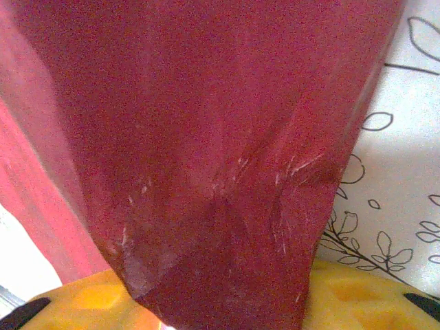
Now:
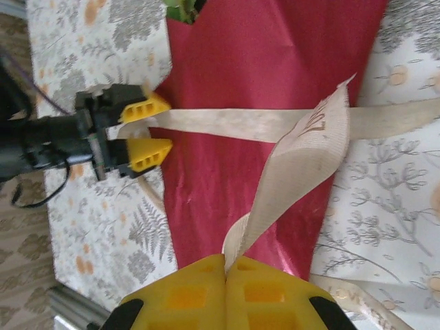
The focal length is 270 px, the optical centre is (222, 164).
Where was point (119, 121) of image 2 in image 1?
out of view
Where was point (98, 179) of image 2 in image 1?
out of view
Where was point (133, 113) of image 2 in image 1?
out of view
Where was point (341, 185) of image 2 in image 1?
[410, 55]
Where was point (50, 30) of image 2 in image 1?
out of view
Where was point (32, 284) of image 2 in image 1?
out of view
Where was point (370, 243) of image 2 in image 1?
out of view
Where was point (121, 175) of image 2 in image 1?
out of view
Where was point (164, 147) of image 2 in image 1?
out of view
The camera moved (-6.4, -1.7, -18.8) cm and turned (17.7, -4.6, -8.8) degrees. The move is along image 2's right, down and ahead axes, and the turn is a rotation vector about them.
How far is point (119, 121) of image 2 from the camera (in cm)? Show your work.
Same point in image 1: out of view, so can't triangulate
Estimated depth ≈ 28.2 cm
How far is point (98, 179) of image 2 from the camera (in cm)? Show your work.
Same point in image 1: out of view, so can't triangulate
Estimated depth ≈ 31.0 cm
